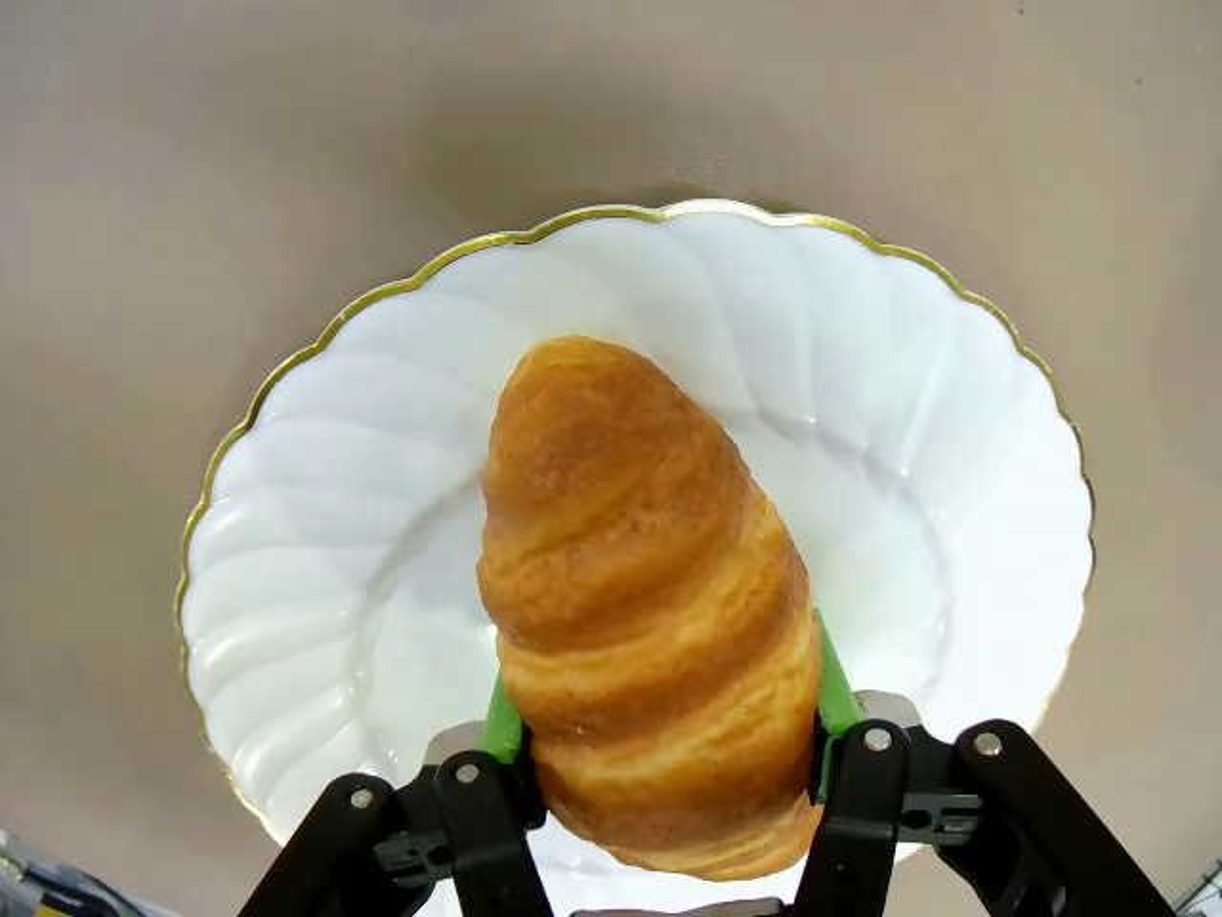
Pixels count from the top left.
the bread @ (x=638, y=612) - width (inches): 2.3
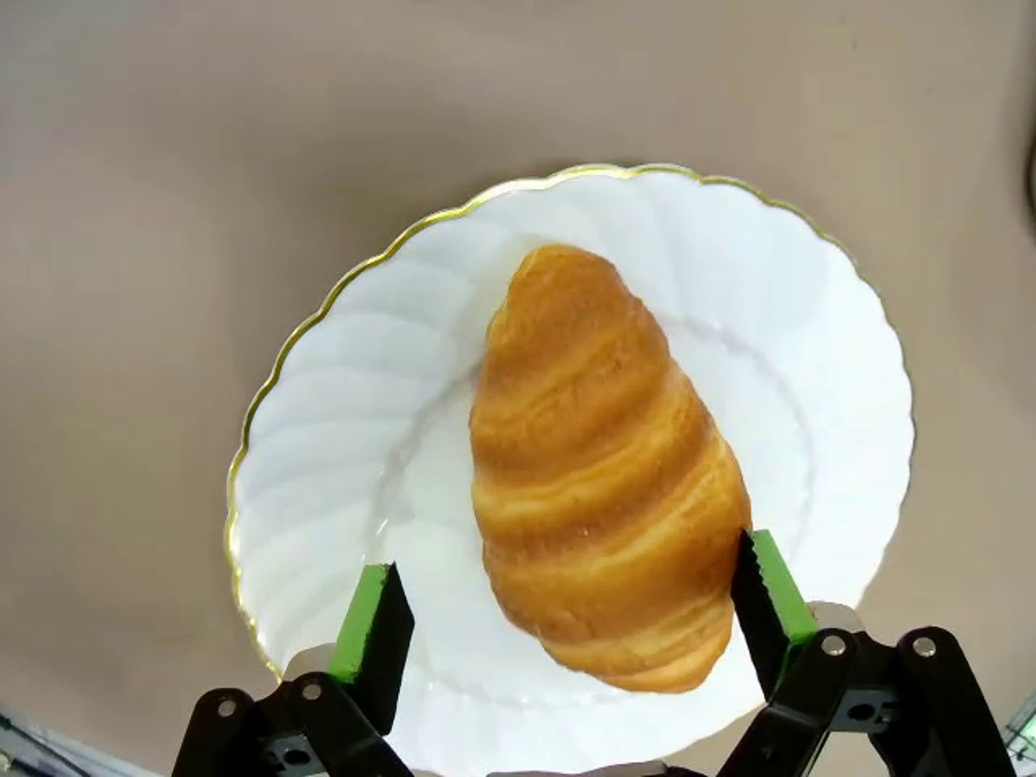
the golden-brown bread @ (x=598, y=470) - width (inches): 2.6
